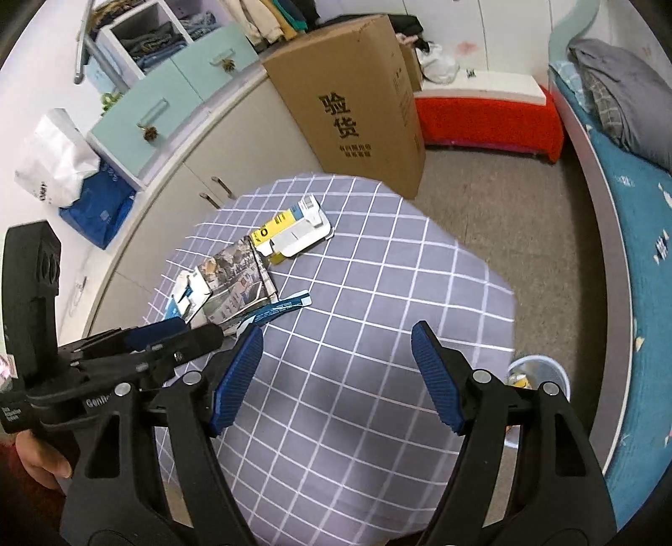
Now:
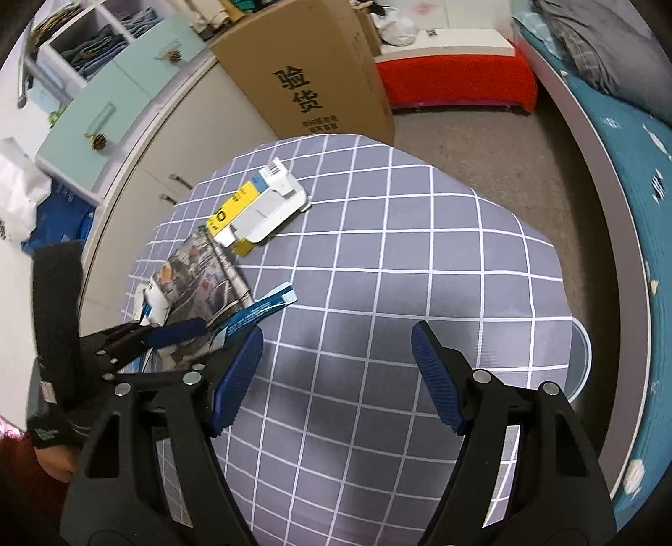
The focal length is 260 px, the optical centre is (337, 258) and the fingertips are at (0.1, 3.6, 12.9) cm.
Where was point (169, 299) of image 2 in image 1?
[209, 287]
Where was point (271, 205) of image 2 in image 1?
[303, 231]
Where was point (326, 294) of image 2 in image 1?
[333, 303]
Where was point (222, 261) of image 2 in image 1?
[259, 266]
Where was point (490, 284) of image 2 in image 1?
[450, 315]
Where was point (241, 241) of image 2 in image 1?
[276, 254]
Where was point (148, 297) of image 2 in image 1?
[191, 282]
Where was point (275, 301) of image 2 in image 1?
[295, 302]
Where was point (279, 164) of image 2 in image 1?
[313, 201]
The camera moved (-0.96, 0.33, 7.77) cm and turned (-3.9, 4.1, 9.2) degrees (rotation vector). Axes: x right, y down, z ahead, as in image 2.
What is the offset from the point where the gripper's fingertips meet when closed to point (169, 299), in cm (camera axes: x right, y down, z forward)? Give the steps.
Match in image 1: (209, 287)
Lens distortion: too large to triangulate
Depth: about 23.2 cm
Right of the camera: about -18.0 cm
Down from the camera: about 4.3 cm
Offset = (right, down, depth) - fingertips = (-18.0, 4.3, 23.2) - (0.1, 3.6, 12.9) = (-18.1, 0.7, 10.3) cm
Would closing now pinch that exact spot? no
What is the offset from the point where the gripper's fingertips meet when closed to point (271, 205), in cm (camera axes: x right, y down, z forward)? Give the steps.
Match in image 1: (303, 231)
Lens distortion: too large to triangulate
Depth: about 22.4 cm
Right of the camera: about -6.0 cm
Down from the camera: about -4.8 cm
Offset = (right, down, depth) - fingertips = (-6.0, -4.8, 22.4) - (0.1, 3.6, 12.9) = (-6.1, -8.4, 9.5) cm
Would closing now pinch that exact spot? no
